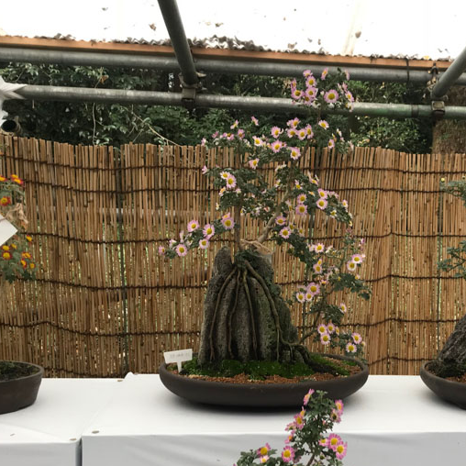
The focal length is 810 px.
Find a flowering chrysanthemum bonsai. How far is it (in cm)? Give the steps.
Pixel: (269, 224)
Edge pixels: (260, 359), (305, 72)
Size in pixels = √((305 - 260)² + (359 - 72)²) = 291 px
Real size ≈ 53.1 cm
Depth = focal length × real size / size in pixels = 810 × 53.1 / 291 = 147.8 cm
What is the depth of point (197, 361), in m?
1.485
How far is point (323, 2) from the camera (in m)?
1.801
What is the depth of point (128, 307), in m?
2.054
